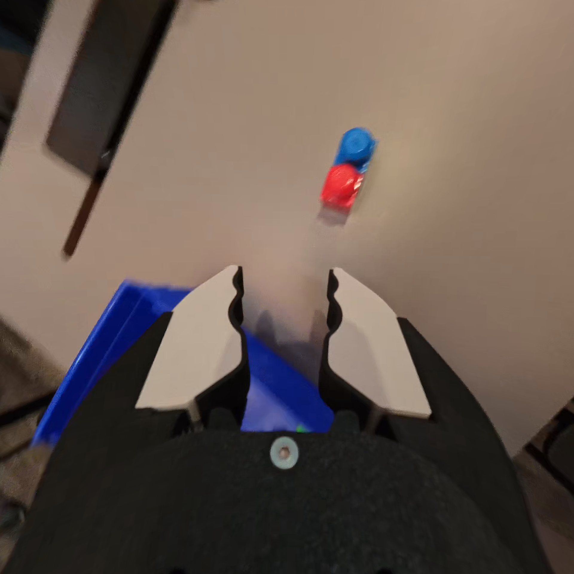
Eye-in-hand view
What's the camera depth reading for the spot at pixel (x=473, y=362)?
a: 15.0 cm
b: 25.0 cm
b
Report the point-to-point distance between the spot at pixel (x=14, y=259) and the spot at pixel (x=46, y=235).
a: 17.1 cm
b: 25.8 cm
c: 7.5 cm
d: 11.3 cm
c
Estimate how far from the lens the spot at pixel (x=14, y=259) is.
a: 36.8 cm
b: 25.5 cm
a
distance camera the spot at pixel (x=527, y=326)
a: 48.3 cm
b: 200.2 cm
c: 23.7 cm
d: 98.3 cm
c
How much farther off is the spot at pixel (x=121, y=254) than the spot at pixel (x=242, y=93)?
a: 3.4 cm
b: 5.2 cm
b
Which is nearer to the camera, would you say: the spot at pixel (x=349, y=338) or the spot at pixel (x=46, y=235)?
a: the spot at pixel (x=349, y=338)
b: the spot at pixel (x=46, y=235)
a
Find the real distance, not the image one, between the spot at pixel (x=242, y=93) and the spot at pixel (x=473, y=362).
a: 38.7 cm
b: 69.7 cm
a
